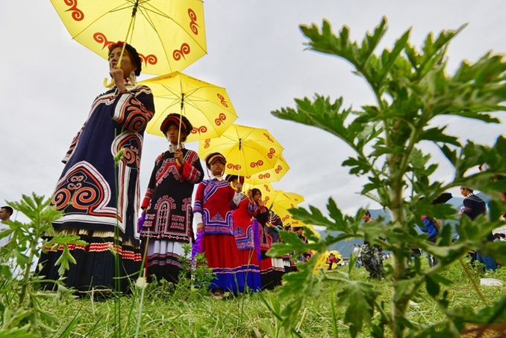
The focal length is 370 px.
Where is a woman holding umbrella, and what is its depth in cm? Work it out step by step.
Pixel: (103, 185)
Endpoints: (85, 291), (127, 46)
Span in pixels = √((127 - 85)² + (291 - 46)²) = 249 px
Actual span ≈ 157.9 cm
Distance from the camera = focal length × actual span / span in pixels = 370 × 157.9 / 249 = 234.6 cm
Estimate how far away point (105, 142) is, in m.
2.460
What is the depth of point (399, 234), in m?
0.869
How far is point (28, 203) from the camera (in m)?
1.082
